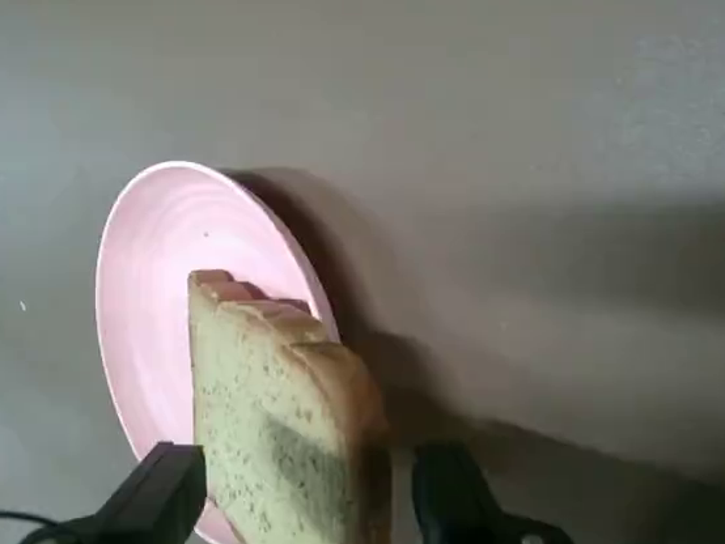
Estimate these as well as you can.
Q: i need the depth for the bread slice at [284, 451]
A: 18.0 cm
Q: Using depth, how far is the spot at [343, 310] from the bread slice at [284, 451]?
A: 6.5 cm
Q: The spot at [717, 115] is how far from the camera?
A: 13.2 cm
